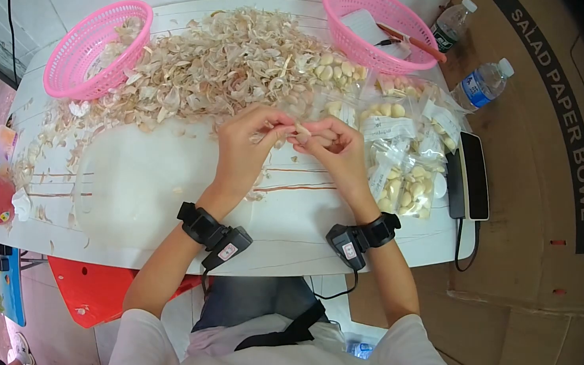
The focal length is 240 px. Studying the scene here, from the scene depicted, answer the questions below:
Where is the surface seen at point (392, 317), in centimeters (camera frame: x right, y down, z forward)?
(17.0, 20.7, 32.1)

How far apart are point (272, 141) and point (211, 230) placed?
12.8 cm

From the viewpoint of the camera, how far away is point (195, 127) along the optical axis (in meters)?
0.353

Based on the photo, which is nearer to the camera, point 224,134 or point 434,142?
point 224,134

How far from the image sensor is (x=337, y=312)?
102.0 cm

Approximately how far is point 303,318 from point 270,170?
0.957 ft

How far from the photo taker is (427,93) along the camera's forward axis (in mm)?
371

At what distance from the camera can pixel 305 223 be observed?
356mm

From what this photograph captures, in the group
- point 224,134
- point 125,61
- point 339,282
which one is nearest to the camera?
point 224,134

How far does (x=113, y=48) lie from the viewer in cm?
35.6

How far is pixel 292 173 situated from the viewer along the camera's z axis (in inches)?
14.61

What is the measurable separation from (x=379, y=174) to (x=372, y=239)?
0.335 ft

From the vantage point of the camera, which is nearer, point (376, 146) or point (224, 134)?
point (224, 134)

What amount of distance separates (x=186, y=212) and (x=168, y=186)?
0.314ft

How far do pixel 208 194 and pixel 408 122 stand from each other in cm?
33.5

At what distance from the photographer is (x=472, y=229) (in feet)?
1.275

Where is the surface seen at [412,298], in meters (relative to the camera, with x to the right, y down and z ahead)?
(0.198, 0.173, 0.318)

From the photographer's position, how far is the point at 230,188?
278mm

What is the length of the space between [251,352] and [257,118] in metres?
0.313

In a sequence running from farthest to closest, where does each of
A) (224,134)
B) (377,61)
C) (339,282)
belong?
1. (339,282)
2. (377,61)
3. (224,134)

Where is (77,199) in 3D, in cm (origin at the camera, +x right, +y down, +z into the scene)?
(-36.9, 2.0, 29.9)

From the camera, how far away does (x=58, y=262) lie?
17.13 inches

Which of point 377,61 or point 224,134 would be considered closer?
point 224,134
